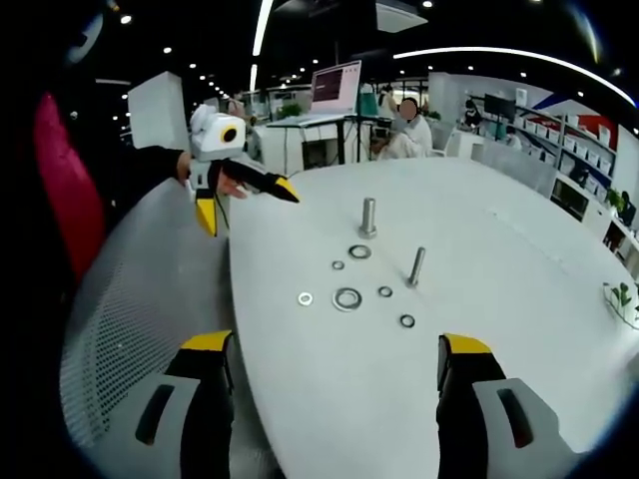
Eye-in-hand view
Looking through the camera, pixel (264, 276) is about 28.7 centimeters away.
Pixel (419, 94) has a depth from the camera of 341.9 centimeters.
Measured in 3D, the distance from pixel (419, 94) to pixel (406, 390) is 507.8 centimeters.
